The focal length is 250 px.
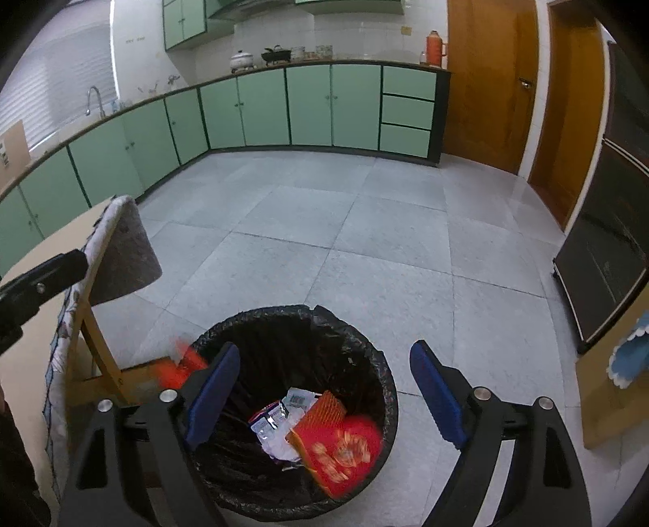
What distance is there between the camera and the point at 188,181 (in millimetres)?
1623

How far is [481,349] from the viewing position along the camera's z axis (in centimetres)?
64.0

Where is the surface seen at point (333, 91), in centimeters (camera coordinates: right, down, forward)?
(5.8, -132.1, 142.2)

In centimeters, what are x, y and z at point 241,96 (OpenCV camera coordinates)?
(-69.6, -150.5, 159.5)

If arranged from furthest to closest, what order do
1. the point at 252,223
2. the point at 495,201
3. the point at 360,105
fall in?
1. the point at 360,105
2. the point at 495,201
3. the point at 252,223

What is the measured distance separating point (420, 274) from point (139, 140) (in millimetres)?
2051

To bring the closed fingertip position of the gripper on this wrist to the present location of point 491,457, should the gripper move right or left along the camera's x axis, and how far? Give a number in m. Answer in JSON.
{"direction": "right", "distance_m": 0.043}

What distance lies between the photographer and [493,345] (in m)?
0.644

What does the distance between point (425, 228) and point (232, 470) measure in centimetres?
111.1

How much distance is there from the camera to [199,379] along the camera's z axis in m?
0.077

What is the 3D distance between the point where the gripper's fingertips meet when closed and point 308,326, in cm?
26.2

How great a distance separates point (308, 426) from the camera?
374mm

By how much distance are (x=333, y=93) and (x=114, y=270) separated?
173.2 centimetres

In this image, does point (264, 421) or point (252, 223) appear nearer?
point (264, 421)

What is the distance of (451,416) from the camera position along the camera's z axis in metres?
0.065

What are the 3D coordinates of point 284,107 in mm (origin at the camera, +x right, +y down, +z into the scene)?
(-322, -1320, 1607)

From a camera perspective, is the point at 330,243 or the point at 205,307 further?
the point at 330,243

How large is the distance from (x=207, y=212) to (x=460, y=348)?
1335mm

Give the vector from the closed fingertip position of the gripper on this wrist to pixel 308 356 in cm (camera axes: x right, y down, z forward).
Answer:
(-3.1, 10.7, 30.2)

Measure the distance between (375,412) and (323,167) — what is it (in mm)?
1558

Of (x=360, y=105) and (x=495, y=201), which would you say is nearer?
(x=495, y=201)

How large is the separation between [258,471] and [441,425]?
41.5 centimetres

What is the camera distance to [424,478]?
1.326ft

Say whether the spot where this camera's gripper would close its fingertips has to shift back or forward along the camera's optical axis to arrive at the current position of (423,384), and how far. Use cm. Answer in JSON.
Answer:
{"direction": "back", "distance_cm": 4.0}

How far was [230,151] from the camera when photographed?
6.665ft

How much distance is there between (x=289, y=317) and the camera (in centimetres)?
38.9

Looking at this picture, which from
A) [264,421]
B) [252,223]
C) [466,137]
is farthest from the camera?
[466,137]
